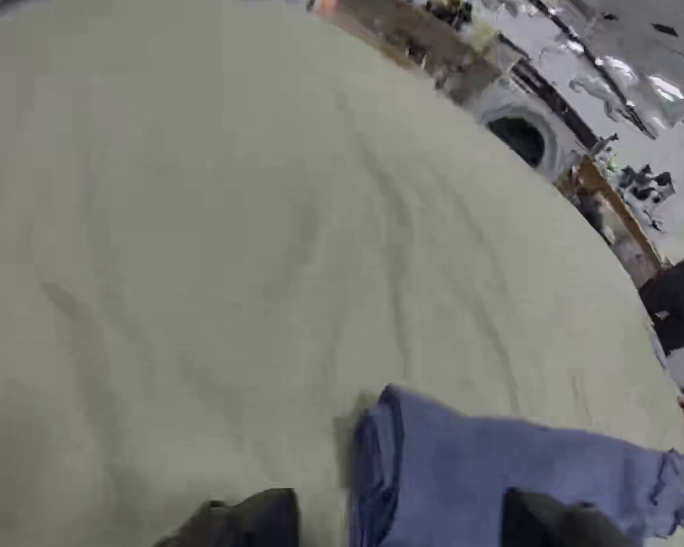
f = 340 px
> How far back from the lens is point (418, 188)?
13.5 inches
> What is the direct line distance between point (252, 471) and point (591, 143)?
70.3 inches
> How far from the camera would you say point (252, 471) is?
4.7 inches
